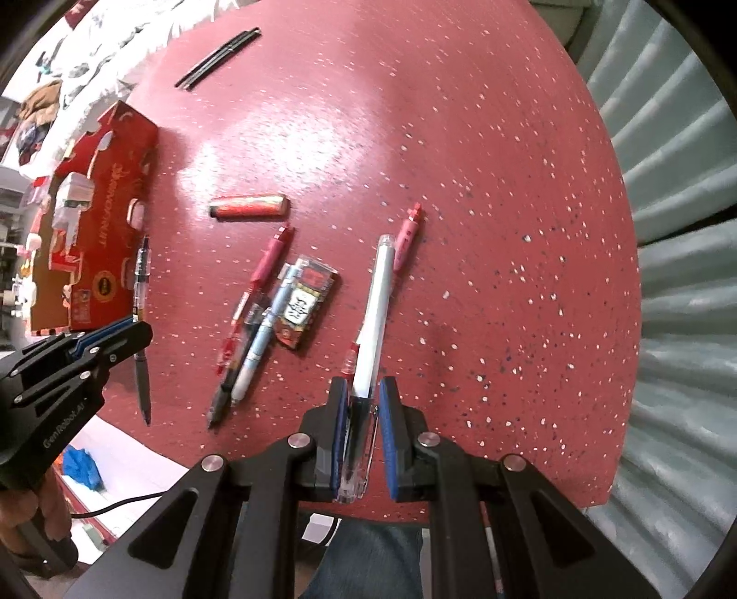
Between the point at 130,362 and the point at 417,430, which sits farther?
the point at 130,362

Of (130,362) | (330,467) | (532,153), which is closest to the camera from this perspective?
(330,467)

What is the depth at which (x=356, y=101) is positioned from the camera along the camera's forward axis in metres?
0.193

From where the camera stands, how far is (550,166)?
0.545 feet

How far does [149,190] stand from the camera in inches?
9.39

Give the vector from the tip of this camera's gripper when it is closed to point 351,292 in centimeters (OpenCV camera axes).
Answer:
(-1.1, -5.2, 7.0)

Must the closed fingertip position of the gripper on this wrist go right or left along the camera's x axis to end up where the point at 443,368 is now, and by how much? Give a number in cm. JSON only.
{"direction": "right", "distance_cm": 5.3}

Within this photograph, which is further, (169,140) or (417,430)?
(169,140)

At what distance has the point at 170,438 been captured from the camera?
0.246m

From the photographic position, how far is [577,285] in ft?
0.553

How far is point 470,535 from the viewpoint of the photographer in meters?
0.042

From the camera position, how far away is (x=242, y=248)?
0.214m

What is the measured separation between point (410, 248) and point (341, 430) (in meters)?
0.141

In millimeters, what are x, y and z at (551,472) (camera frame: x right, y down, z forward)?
(161, 137, 176)

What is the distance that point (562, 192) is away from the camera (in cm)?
16.5

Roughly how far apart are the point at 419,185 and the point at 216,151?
0.203 meters

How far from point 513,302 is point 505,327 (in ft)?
0.064

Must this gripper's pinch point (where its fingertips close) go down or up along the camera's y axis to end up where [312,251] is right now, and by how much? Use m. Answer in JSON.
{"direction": "up", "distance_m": 0.083}

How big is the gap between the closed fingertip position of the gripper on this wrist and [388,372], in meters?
0.069

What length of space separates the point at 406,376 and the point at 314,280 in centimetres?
9.5

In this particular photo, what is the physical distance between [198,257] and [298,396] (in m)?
0.155

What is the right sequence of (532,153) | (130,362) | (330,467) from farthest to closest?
(130,362), (532,153), (330,467)

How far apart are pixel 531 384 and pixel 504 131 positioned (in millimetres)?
201

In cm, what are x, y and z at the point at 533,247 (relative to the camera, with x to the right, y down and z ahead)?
(12.2, -4.9, 17.4)

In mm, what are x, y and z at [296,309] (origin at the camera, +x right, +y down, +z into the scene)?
(-50, -4, 202)

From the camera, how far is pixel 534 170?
169 mm
